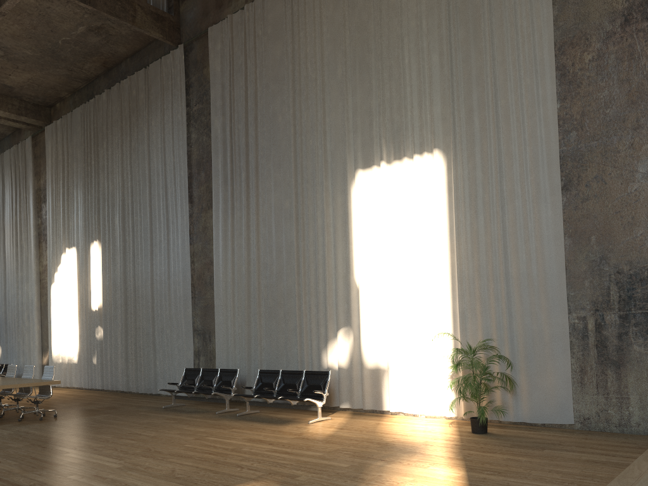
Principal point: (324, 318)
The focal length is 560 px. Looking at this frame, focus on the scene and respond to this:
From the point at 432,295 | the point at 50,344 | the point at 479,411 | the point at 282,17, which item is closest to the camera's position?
the point at 479,411

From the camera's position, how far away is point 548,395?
7.98m

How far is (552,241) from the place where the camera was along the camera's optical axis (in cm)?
794

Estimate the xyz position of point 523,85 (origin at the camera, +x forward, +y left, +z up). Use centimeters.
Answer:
(823, -295, 344)

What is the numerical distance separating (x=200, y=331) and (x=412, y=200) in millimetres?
6422

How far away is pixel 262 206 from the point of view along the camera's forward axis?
11.8 metres

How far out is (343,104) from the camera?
33.9 ft

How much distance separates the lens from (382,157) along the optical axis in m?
9.72

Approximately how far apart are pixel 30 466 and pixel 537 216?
7.50 m

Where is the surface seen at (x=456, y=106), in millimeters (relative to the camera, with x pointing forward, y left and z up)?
(8923, -2127, 3395)

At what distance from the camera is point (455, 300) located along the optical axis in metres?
8.92

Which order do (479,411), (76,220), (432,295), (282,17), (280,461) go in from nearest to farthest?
(280,461) → (479,411) → (432,295) → (282,17) → (76,220)

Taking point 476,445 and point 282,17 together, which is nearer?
point 476,445

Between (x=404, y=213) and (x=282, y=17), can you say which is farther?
(x=282, y=17)

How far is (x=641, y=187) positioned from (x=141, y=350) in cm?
1198

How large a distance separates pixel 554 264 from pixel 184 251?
879cm

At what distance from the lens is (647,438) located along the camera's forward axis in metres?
7.08

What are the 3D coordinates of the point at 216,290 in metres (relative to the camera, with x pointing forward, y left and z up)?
(12.74, 2.47, 0.63)

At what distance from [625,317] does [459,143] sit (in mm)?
3632

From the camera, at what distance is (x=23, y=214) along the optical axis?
19.5m

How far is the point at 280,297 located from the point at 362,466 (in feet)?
19.2

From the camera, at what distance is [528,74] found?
8.14 m

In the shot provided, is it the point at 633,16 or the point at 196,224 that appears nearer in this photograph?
the point at 633,16
